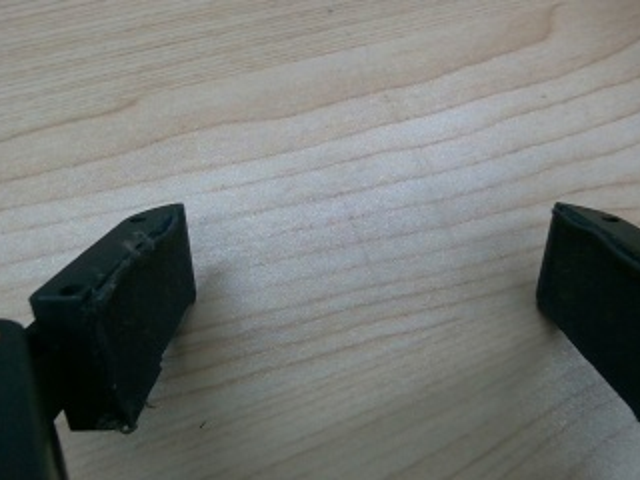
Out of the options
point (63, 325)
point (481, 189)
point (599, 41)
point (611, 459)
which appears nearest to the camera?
point (63, 325)

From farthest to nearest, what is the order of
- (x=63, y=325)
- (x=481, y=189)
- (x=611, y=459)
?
(x=481, y=189) → (x=611, y=459) → (x=63, y=325)

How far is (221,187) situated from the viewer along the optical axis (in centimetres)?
11.1

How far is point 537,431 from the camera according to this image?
8.7cm

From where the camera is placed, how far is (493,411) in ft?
0.29

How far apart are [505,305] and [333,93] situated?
7.3 centimetres

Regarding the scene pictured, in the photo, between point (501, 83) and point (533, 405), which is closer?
point (533, 405)

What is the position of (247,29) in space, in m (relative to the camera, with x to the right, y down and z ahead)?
(-0.023, -0.066, 0.135)

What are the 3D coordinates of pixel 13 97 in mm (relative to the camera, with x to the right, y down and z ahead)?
(-87, -40, 125)

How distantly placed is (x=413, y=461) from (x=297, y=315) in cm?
3.8

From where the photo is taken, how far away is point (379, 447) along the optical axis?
86 millimetres

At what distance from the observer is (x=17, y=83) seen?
127 mm

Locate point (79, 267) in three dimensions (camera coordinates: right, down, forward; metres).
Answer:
(-0.037, 0.004, 0.069)

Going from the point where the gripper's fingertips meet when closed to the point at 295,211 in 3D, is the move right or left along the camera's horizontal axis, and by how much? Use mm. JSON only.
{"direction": "left", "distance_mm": 20}

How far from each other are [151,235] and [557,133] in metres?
0.11

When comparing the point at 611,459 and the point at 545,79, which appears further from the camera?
the point at 545,79

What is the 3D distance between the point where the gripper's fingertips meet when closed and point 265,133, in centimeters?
4.3

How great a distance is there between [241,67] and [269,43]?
13mm

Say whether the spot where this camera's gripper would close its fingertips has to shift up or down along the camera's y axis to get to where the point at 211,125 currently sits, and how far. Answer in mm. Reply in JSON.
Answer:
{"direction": "up", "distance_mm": 33}

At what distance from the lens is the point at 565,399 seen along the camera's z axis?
0.09 meters

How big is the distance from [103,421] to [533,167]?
11.0 centimetres

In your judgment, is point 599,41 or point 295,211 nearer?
point 295,211

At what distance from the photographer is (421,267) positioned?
101 mm

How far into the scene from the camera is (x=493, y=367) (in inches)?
3.62

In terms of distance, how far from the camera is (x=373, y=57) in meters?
0.13

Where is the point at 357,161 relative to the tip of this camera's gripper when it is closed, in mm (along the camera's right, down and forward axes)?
(-4, -23, 3)
